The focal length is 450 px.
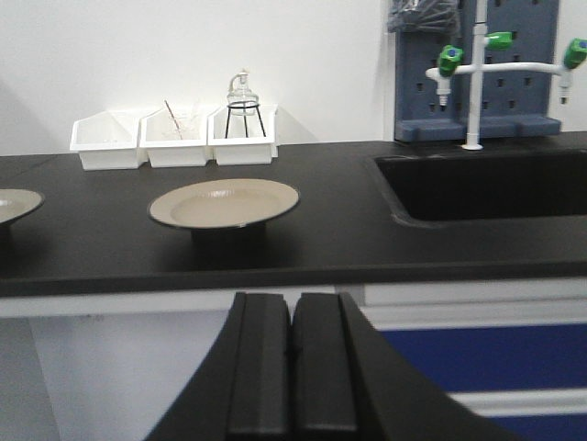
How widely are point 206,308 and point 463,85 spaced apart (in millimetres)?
925

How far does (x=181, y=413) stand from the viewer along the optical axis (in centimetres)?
7.3

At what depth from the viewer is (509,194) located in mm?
1075

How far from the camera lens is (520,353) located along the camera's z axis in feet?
2.029

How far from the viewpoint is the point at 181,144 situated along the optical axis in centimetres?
104.5

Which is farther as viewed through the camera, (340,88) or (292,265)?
(340,88)

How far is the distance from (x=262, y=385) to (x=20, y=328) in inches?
43.87

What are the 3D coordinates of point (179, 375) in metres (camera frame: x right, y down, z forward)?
(-0.264, 0.393, 1.070)

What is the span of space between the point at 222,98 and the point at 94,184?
1.409 ft

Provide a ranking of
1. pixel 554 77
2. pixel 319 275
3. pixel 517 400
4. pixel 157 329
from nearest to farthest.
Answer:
pixel 319 275
pixel 517 400
pixel 157 329
pixel 554 77

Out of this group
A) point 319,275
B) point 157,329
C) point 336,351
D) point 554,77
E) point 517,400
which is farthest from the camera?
point 554,77

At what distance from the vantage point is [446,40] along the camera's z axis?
3.750ft

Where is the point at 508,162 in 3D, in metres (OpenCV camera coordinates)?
(0.497, -0.104, 1.053)

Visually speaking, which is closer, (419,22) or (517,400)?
(517,400)

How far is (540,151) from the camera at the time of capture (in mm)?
1053

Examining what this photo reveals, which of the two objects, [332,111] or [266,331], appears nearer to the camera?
[266,331]

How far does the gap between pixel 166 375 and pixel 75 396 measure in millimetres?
232

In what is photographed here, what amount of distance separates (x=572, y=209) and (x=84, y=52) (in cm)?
127.9

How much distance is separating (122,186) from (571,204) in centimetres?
101.8

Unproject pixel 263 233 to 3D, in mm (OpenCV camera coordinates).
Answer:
(-43, 40, 670)

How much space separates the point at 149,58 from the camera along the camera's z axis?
3.952 feet

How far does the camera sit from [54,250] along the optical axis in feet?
2.138

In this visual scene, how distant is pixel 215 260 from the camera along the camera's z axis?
595 millimetres
